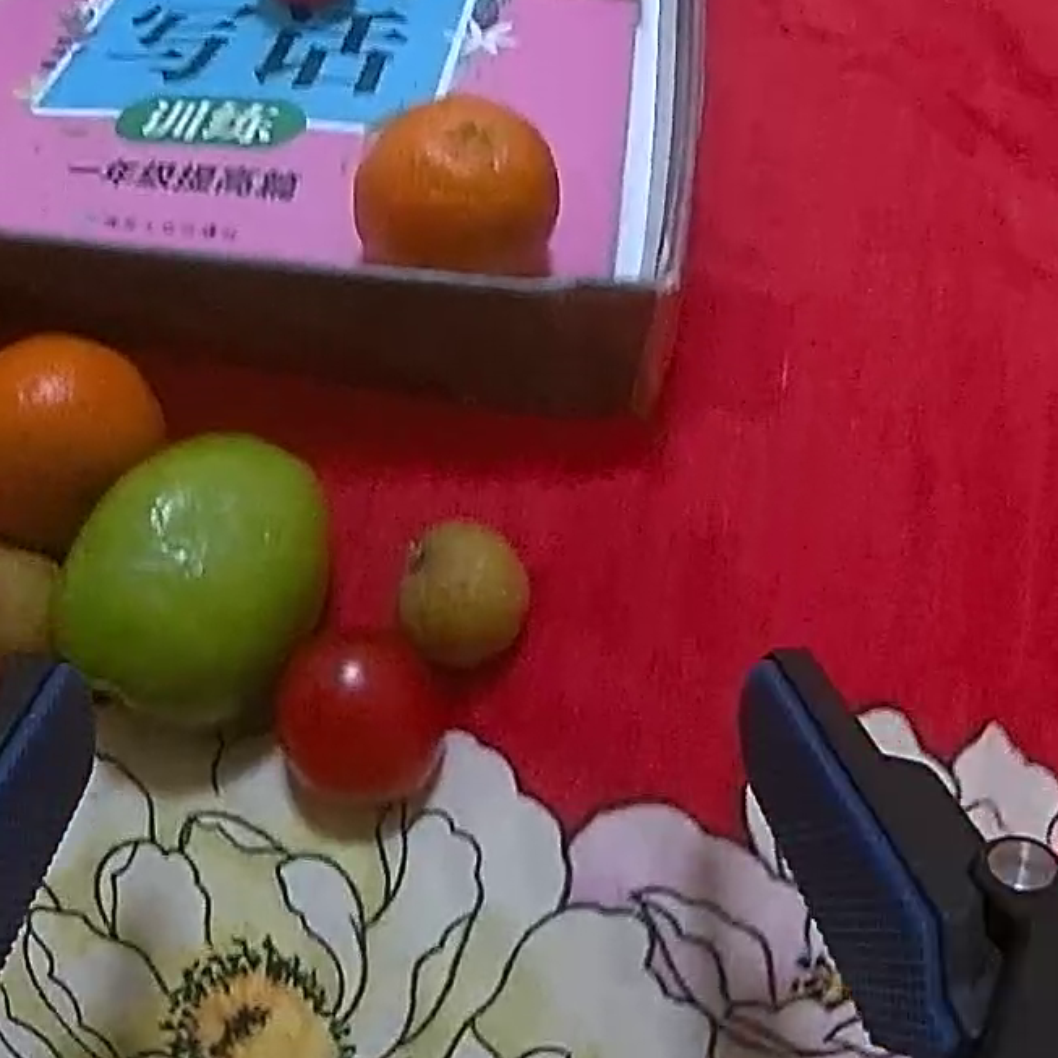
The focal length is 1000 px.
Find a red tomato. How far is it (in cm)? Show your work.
Pixel: (357, 707)
Opposite edges: (274, 714), (444, 722)
Apparent size = sqrt((444 - 274)^2 + (722 - 714)^2) = 170 px
Real size: about 2.7 cm
Depth = focal length * real size / apparent size = 1000 * 2.7 / 170 = 15.9 cm
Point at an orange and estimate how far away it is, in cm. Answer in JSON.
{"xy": [60, 413], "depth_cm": 16.9}
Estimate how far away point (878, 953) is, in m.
0.073
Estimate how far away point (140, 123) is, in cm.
24.6
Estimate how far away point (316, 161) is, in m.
0.233
